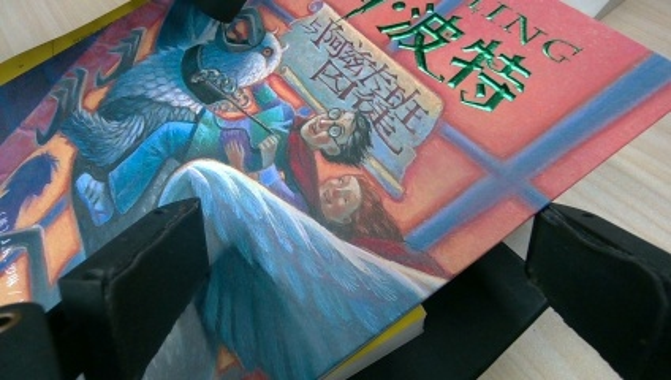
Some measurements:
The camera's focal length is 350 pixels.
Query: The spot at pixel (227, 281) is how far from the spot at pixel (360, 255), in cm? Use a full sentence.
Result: A straight line from the spot at pixel (360, 255) to the spot at pixel (227, 281) would be 3.3 centimetres long.
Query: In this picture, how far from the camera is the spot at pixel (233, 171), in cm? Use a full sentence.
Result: Relative to the camera, the spot at pixel (233, 171) sits at a depth of 9.5 centimetres.
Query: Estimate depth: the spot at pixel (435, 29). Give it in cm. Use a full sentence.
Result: The spot at pixel (435, 29) is at a depth of 10.4 centimetres.
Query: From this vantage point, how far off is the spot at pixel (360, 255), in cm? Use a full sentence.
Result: The camera depth at the spot at pixel (360, 255) is 7.9 centimetres.
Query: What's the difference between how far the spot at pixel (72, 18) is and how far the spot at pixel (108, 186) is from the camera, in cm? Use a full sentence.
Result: Behind the spot at pixel (108, 186), at a greater camera distance, sits the spot at pixel (72, 18), by 16.5 centimetres.
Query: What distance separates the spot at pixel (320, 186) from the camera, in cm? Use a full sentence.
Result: The estimated depth of the spot at pixel (320, 186) from the camera is 8.8 centimetres.
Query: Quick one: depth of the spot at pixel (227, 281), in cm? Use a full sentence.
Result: Along the camera's viewing axis, the spot at pixel (227, 281) is 8.4 centimetres out.
